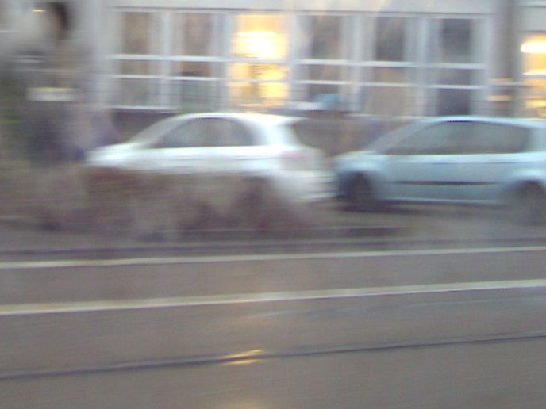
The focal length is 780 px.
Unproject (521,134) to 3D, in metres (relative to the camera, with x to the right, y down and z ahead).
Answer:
(3.71, -1.05, 12.41)

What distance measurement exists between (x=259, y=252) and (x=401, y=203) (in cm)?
435

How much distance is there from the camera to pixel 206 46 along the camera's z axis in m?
27.3

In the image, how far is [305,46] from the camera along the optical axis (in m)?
26.8

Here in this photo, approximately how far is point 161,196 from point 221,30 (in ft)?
45.2

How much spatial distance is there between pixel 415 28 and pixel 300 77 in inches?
137

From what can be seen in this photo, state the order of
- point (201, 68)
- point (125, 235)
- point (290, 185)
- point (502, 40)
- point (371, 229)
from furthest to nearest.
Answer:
point (502, 40) → point (201, 68) → point (290, 185) → point (371, 229) → point (125, 235)

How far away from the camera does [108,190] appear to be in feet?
30.7

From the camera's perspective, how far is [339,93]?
2270 cm

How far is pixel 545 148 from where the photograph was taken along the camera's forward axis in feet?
39.8

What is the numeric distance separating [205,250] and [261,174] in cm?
141

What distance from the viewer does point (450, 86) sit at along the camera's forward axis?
2261cm

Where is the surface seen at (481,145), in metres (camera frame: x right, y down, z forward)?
(3.13, -0.89, 12.42)

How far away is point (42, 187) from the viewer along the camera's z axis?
956 cm

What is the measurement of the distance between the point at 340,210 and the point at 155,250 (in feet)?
12.6

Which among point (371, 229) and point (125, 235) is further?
point (371, 229)

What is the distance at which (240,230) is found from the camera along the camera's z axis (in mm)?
9290

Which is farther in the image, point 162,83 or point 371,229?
point 162,83

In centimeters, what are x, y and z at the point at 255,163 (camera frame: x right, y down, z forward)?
(-26, -55, 1108)

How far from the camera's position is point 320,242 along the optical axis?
9308 millimetres

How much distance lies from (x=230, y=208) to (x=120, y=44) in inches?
556

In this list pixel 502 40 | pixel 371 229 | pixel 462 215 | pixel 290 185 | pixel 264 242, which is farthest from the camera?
pixel 502 40

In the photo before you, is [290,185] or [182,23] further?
[182,23]
